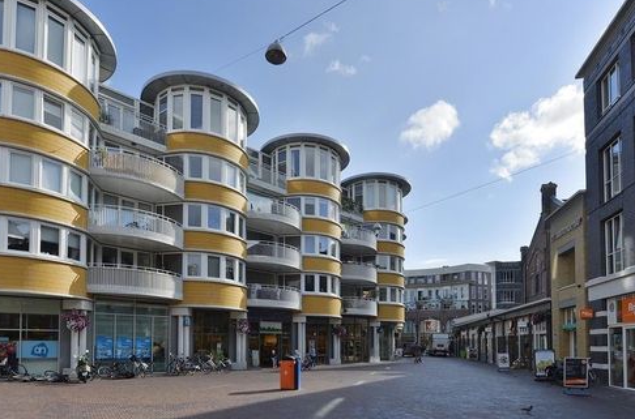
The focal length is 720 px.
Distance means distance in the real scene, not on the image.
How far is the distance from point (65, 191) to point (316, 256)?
21.7 meters

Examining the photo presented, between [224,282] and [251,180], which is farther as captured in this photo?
[251,180]

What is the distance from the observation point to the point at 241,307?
36900 millimetres

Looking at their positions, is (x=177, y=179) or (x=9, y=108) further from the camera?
(x=177, y=179)

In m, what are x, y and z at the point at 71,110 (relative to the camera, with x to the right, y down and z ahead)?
(-9.30, -3.75, 27.33)

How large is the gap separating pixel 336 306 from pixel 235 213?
13245 millimetres

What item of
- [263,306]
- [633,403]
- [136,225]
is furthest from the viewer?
[263,306]

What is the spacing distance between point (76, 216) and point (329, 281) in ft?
73.7

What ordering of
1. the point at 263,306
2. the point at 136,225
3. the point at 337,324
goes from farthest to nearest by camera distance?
the point at 337,324 > the point at 263,306 > the point at 136,225

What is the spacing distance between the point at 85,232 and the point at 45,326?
3.83 meters

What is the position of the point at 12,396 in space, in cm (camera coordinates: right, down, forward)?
(-796, 487, 1897)

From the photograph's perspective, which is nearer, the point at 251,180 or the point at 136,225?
the point at 136,225

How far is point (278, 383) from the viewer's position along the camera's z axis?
85.4ft

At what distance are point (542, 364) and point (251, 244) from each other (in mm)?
17310

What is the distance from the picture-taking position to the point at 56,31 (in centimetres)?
2704

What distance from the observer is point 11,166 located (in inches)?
979

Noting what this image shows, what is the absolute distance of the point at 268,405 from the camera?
17478mm

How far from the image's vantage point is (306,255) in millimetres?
45662

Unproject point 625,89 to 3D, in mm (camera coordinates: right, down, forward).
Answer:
(10288, -4019, 24020)

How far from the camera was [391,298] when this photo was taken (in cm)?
5870

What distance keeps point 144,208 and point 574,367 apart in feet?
66.1

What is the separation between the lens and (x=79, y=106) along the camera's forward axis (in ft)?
90.7

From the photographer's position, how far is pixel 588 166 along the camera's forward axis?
2835 centimetres
